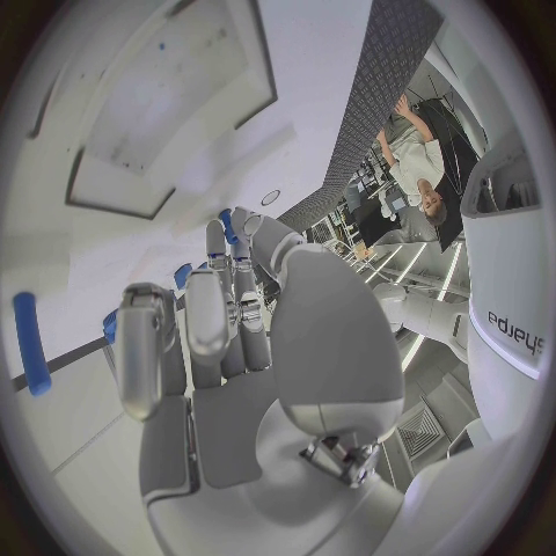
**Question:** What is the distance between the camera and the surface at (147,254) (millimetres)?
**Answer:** Close to 102 mm.

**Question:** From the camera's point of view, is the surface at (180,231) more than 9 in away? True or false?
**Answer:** false

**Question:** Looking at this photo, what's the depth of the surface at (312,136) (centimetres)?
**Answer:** 10.2 cm.

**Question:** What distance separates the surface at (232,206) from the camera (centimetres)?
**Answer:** About 12.3 cm from the camera.

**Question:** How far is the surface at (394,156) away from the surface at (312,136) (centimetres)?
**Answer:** Close to 142.9 cm.

